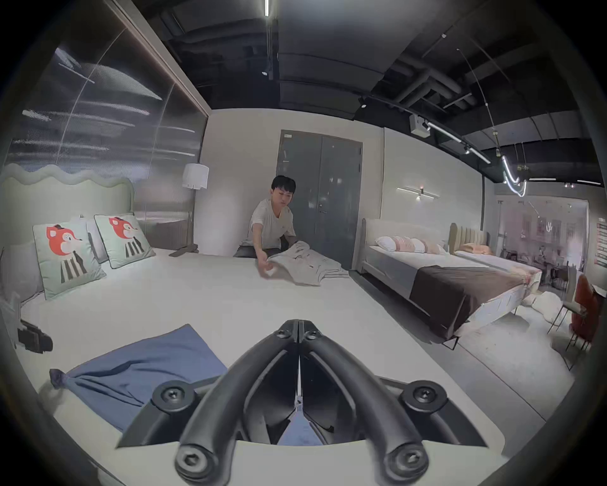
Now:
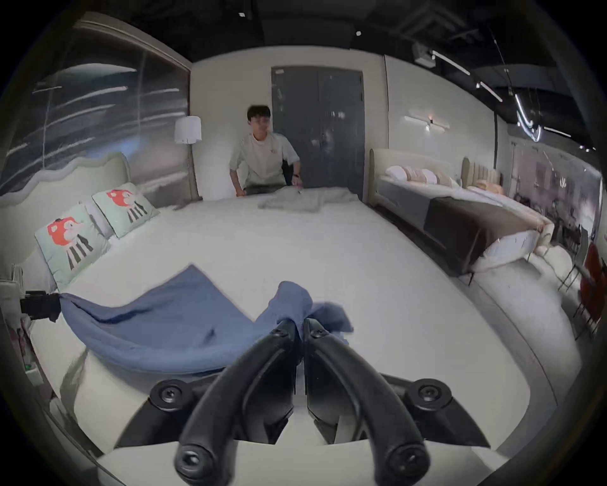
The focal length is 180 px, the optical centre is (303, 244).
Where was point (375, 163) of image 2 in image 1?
[366, 232]
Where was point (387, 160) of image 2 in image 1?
[378, 230]
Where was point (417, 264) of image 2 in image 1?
[398, 343]
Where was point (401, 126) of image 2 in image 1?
[393, 197]
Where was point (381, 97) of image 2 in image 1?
[377, 168]
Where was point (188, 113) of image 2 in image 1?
[198, 158]
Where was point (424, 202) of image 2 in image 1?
[411, 272]
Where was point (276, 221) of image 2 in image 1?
[270, 292]
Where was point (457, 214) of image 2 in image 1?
[442, 284]
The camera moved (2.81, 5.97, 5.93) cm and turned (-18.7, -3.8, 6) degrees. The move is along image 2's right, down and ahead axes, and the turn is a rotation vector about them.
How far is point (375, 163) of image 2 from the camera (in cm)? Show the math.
Match in image 1: (366, 232)
Lens distortion: too large to triangulate
Depth ≈ 245.6 cm
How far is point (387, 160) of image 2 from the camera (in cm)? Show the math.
Match in image 1: (378, 230)
Lens distortion: too large to triangulate
Depth ≈ 242.3 cm
